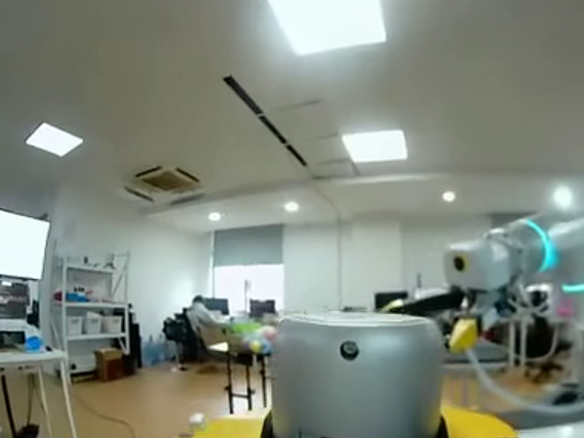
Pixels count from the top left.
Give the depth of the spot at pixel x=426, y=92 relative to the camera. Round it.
~8 feet
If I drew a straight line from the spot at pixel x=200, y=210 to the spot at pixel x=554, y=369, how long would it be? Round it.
~18 feet
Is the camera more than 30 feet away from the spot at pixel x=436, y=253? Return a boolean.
false
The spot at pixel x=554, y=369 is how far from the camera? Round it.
~9 feet
